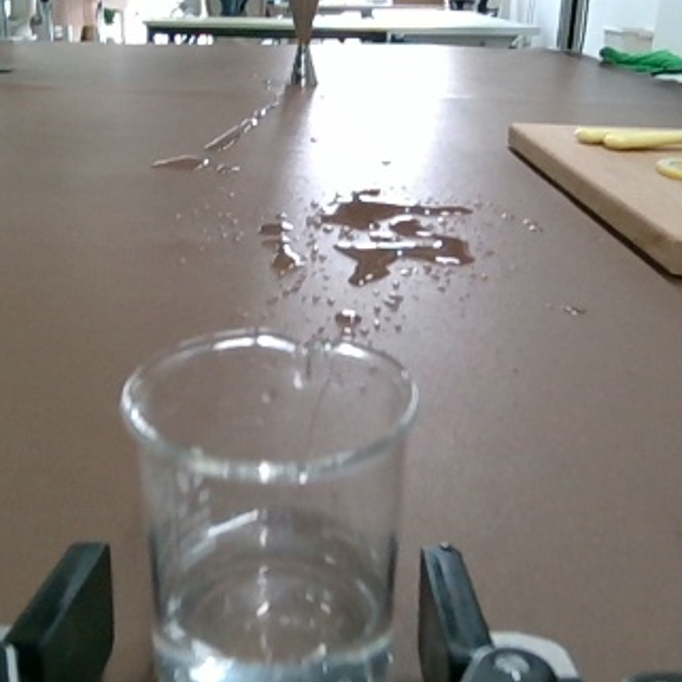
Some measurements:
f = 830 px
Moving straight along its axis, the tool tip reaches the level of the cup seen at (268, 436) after 0.021 meters.
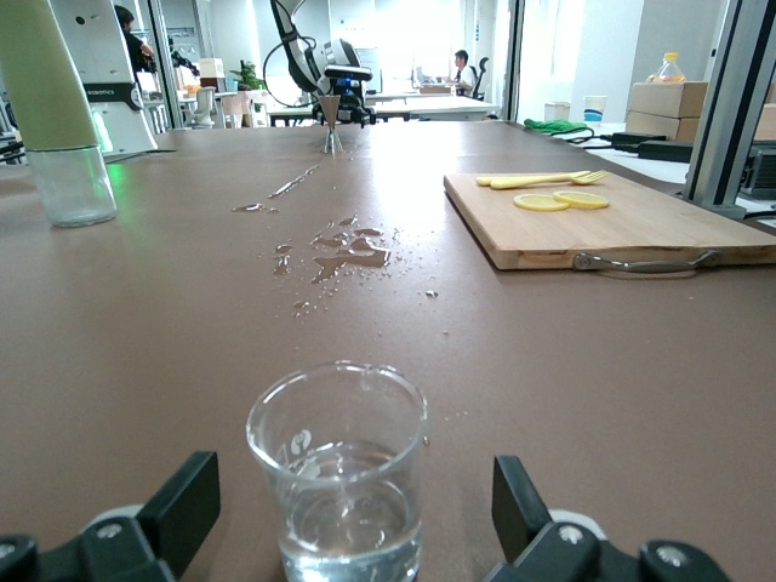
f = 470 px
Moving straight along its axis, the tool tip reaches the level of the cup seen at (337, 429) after 0.045 meters.
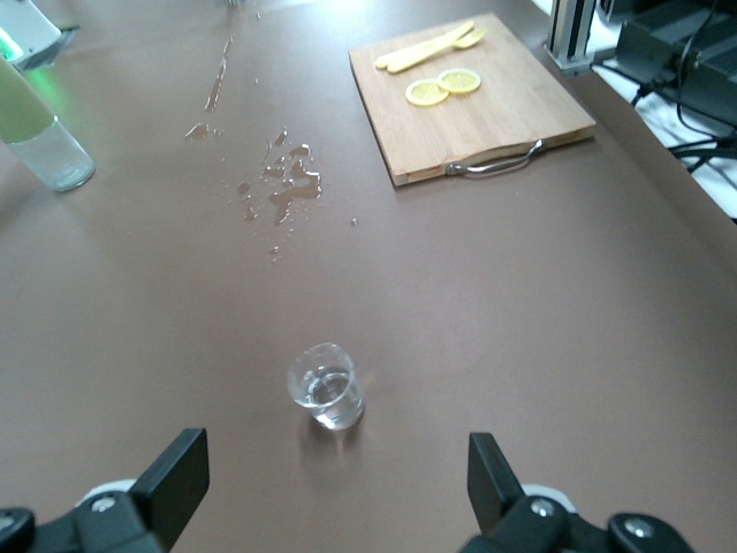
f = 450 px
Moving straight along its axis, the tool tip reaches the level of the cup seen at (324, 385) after 0.204 meters.
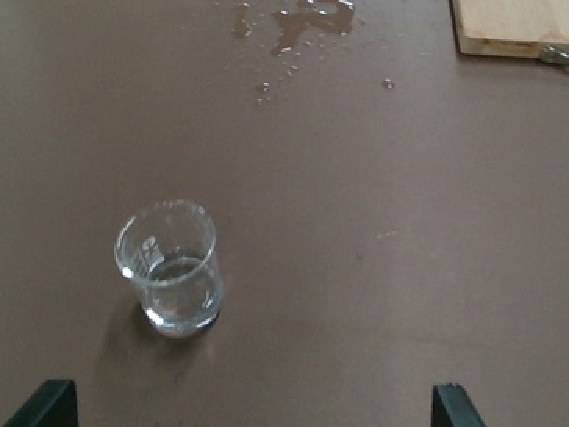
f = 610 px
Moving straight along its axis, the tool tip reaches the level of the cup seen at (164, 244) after 0.194 meters.
